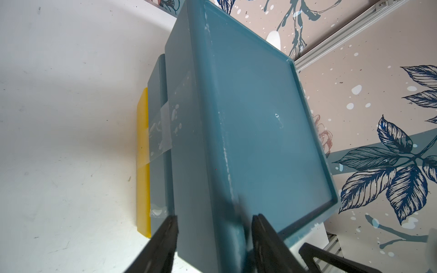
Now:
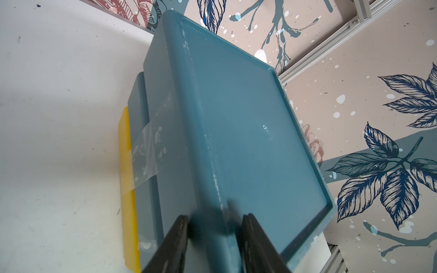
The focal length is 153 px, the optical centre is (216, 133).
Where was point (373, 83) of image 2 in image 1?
[394, 74]
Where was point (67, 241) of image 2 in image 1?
[85, 198]
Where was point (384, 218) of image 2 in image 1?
[387, 212]
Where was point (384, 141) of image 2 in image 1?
[398, 136]
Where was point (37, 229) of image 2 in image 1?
[60, 186]
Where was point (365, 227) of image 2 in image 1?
[367, 219]
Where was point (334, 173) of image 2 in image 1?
[340, 165]
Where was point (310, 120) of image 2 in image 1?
[322, 110]
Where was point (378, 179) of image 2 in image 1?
[386, 174]
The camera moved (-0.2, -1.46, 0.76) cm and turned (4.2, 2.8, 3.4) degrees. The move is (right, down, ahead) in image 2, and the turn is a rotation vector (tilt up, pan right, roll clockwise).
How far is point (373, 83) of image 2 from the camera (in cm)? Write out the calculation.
Match in image 1: (394, 74)
Lens distortion: small
With the camera's turn undone = (394, 74) rotated by (-4.2, -2.8, -3.4) degrees = (370, 80)
Disparity in x = 370 − 373 = -3 px, too small to triangulate
Estimated depth ≈ 56.0 cm
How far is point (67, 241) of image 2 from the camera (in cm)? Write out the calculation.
Match in image 1: (85, 198)
Lens distortion: small, but non-square pixels can throw off triangulation
Estimated depth ≈ 19.3 cm
